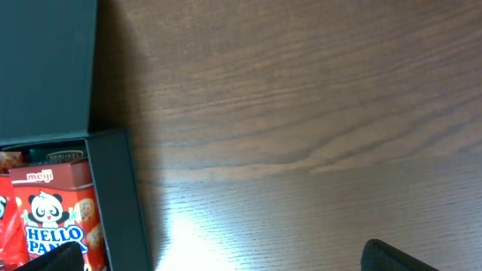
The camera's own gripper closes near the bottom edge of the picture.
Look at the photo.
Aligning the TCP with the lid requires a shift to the left.
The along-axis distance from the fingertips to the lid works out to 8.1 inches.
